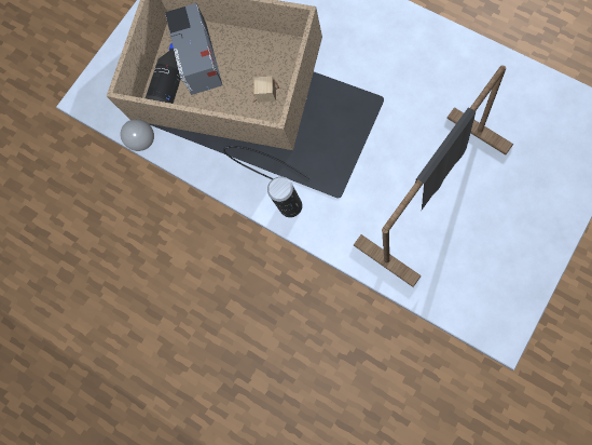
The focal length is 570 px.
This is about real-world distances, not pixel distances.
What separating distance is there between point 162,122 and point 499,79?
77.0cm

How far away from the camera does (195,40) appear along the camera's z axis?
1.302 metres

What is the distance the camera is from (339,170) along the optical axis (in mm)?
1297

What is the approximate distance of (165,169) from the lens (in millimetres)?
1369

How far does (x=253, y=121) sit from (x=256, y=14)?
301 millimetres

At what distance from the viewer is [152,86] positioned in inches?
53.32

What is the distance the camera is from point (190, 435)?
2.040 m

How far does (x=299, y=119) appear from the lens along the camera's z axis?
1.327 m

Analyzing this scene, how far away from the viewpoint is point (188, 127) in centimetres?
136.2

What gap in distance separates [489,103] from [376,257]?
1.307ft

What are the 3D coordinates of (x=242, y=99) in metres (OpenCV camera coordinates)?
(-0.125, -0.290, 1.378)

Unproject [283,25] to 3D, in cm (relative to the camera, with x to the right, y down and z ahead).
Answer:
(-2.9, -46.8, 136.9)

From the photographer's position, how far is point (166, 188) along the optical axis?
90.32 inches

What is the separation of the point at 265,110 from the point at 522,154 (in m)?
0.603

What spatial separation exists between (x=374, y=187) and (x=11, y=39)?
2.018 meters

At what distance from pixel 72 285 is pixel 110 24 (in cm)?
111.0

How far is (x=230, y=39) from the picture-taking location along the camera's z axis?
4.674ft

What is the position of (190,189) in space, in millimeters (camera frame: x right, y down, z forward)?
(-404, -128, 2277)
